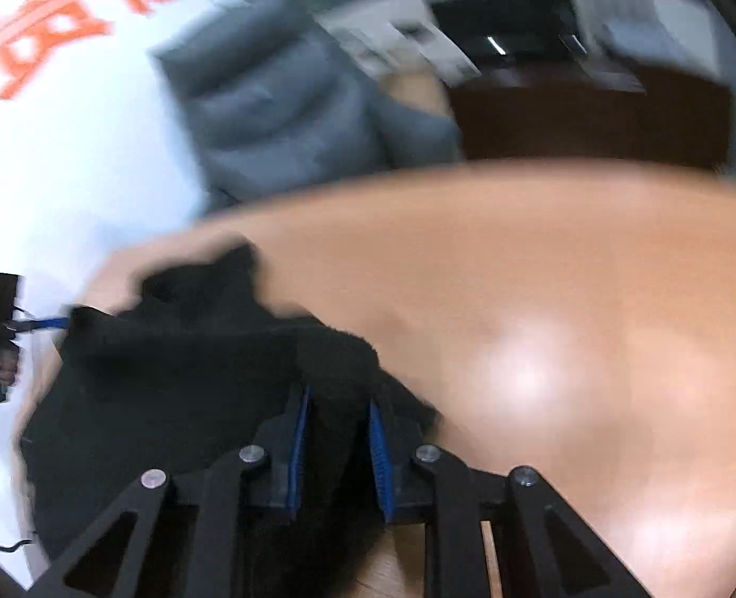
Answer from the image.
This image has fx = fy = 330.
Which is nearest the camera out of the spot at pixel [417, 508] and the spot at pixel [390, 100]?
The spot at pixel [417, 508] is nearer.
Report the depth value at the spot at pixel [304, 184].
Approximately 91.6 cm.
What is the distance between the camera and the spot at pixel [539, 272]?
Estimated at 18.2 cm.
Depth difference? the spot at pixel [121, 88] vs. the spot at pixel [483, 187].
42.2 cm.
What is the true 3D distance from the spot at pixel [121, 88] to the spot at pixel [304, 184]?
Estimated: 74.9 cm.
